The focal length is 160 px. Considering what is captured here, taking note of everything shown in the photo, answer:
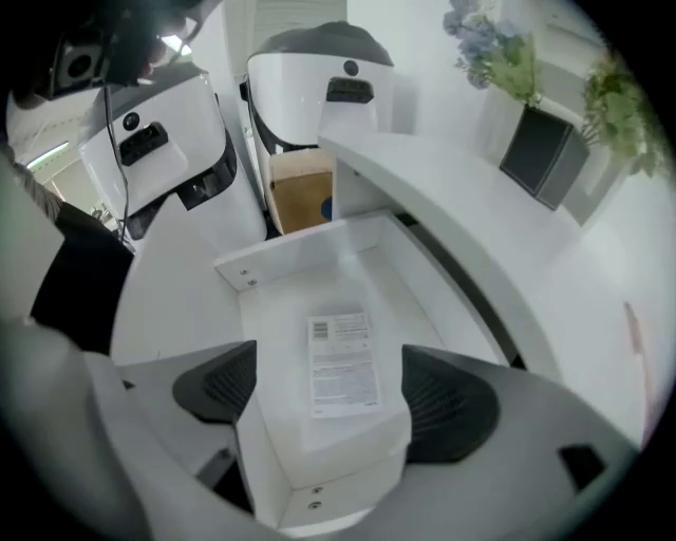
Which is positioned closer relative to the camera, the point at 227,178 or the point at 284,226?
the point at 284,226

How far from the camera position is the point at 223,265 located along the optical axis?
0.21 meters

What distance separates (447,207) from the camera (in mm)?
77

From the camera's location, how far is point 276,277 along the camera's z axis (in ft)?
0.91

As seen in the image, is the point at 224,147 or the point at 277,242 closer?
the point at 277,242

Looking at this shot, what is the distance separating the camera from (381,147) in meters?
0.14

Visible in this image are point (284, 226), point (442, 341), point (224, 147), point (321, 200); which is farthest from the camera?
point (224, 147)

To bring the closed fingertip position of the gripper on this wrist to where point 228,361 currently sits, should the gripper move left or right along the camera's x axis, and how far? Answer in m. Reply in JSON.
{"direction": "left", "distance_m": 0.036}

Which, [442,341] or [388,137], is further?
[442,341]

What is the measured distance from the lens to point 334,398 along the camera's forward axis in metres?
0.17

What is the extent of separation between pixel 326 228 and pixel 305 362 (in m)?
0.20

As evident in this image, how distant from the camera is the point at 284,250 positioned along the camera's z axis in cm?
24.1

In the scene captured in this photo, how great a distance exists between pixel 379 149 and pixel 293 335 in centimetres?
26.5

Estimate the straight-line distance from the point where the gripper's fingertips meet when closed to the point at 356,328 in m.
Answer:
0.12

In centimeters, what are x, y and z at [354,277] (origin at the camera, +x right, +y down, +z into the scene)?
(4.1, 1.4, 28.4)

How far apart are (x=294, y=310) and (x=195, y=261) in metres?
0.16

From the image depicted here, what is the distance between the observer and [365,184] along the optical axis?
22.5cm

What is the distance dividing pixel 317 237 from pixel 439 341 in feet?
0.85

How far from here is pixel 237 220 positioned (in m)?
0.58

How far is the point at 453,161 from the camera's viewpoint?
13.6 centimetres

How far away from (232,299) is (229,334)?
0.07m

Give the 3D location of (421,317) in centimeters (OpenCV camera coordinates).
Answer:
(15.1, 8.0, 23.8)

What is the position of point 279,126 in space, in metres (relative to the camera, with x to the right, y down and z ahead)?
(-0.169, -0.465, 0.398)

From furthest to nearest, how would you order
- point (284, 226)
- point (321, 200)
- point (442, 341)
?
point (284, 226) > point (321, 200) > point (442, 341)

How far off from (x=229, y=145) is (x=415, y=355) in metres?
0.74

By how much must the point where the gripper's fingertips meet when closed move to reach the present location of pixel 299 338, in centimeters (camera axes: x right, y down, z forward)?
(-4.2, 5.3, 12.2)

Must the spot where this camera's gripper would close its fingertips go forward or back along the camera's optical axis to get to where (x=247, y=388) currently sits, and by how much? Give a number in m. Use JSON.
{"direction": "back", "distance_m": 0.039}
